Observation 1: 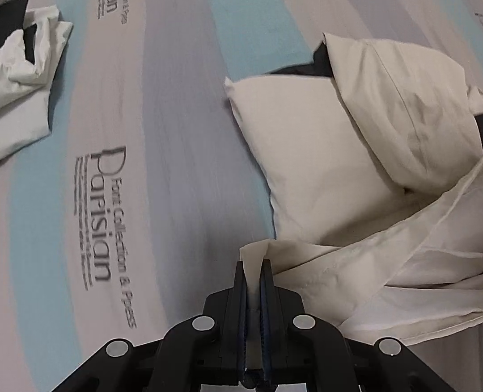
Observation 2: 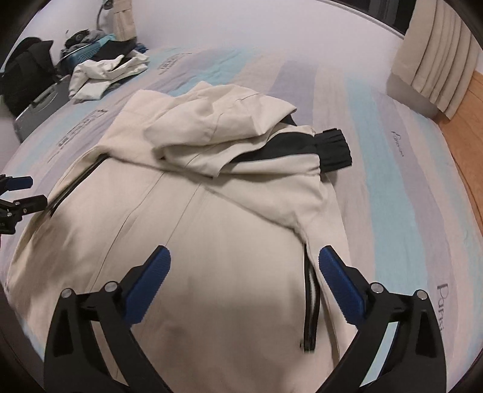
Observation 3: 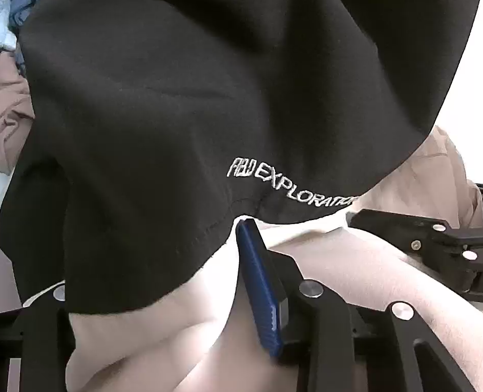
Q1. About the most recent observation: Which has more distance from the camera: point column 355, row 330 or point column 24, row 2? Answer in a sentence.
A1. Comparing how far point column 24, row 2 and point column 355, row 330 are from the camera, the farther is point column 24, row 2.

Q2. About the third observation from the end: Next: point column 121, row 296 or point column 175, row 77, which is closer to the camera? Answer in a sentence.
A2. Comparing point column 121, row 296 with point column 175, row 77, the nearer to the camera is point column 121, row 296.

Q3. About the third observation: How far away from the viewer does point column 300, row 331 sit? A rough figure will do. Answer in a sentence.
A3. The range from the camera to point column 300, row 331 is 7 cm.

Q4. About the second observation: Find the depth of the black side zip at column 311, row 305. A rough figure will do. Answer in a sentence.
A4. Along the camera's viewing axis, the black side zip at column 311, row 305 is 16 cm out.

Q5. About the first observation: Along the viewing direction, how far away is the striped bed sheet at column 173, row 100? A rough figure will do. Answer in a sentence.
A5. The depth of the striped bed sheet at column 173, row 100 is 40 cm.

